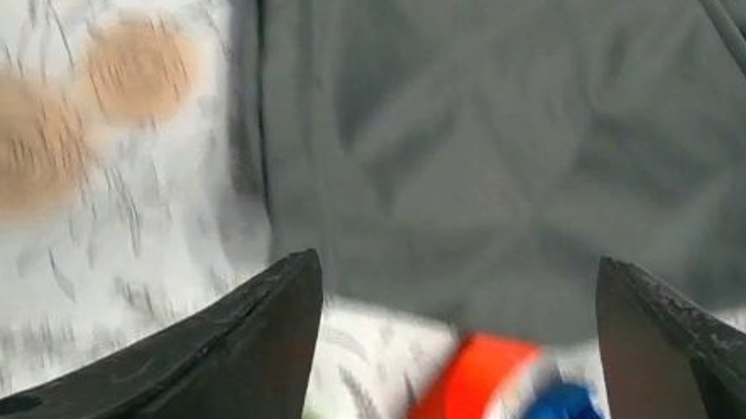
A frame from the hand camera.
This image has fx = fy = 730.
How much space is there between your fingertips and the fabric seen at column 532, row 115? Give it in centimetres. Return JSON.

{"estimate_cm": 12.5}

